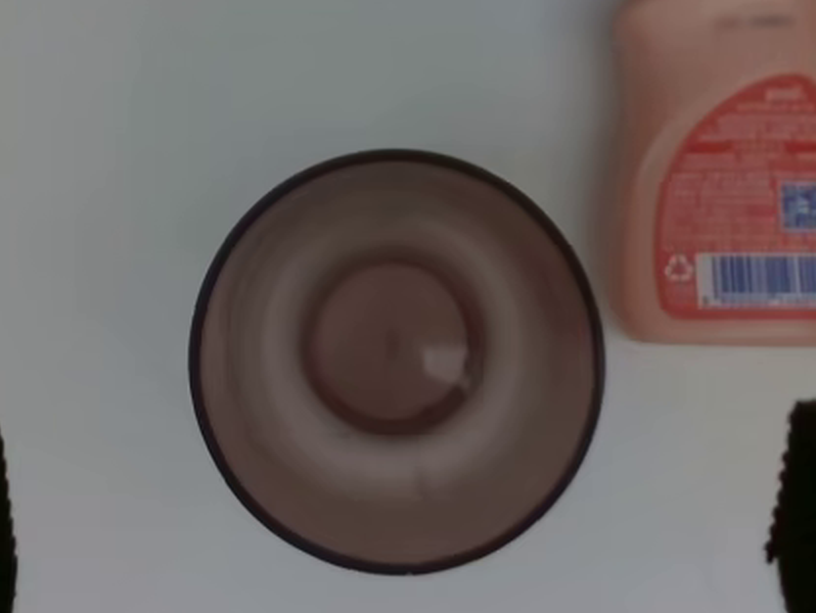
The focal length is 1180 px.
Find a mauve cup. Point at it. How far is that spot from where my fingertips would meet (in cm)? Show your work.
Where the fingertips would meet: at (392, 448), depth ≈ 12.4 cm
Mauve cup: at (396, 341), depth ≈ 29.5 cm
Forward = object depth − fingertip depth = 29.5 − 12.4 = 17.1 cm
Right of the fingertips ≈ 0.6 cm
Down from the fingertips ≈ 1.5 cm
Total distance = √(forward² + right² + down²) = √(17.1² + 0.6² + 1.5²) = 17.2 cm
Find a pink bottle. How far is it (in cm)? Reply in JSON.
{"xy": [734, 247], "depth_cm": 26.3}
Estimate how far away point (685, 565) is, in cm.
28.3
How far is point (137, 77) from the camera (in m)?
0.301
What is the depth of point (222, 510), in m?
0.287
